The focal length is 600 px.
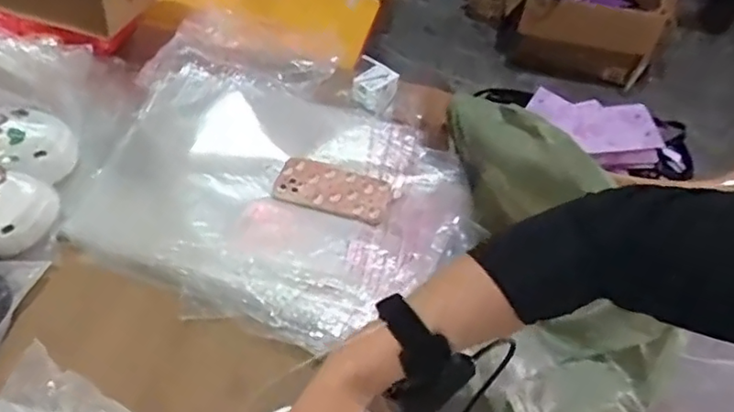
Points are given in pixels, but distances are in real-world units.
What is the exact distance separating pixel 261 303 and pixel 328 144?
0.848 ft

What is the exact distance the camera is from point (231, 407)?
27.93 inches

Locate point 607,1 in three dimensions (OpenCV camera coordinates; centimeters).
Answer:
(74.4, -63.7, 188.5)

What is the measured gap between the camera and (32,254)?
746 millimetres

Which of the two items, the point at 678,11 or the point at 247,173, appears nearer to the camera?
the point at 247,173

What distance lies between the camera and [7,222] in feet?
2.388

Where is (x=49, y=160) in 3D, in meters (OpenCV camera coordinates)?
(-0.434, -0.062, 0.791)

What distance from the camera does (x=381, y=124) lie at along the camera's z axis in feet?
2.862

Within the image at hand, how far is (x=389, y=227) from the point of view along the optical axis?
0.798 m

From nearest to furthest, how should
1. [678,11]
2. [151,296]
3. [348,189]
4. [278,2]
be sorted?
[151,296], [348,189], [278,2], [678,11]

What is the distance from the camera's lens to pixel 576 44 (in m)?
1.917

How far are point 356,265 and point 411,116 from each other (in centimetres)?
25.6

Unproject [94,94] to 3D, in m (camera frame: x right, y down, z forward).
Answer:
(-0.416, -0.170, 0.885)

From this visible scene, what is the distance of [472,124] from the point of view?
3.033ft

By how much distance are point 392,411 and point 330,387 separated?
7.4 centimetres

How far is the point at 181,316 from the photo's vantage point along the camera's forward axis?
2.424 feet

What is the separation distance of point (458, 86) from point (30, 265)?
4.875ft

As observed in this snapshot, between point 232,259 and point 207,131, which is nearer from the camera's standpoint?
point 232,259

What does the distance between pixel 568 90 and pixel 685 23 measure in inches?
19.32

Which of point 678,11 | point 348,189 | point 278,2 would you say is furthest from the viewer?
point 678,11

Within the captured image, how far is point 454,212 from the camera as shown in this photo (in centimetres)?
85.3

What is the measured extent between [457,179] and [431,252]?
0.141 metres

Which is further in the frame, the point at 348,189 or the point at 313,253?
the point at 348,189
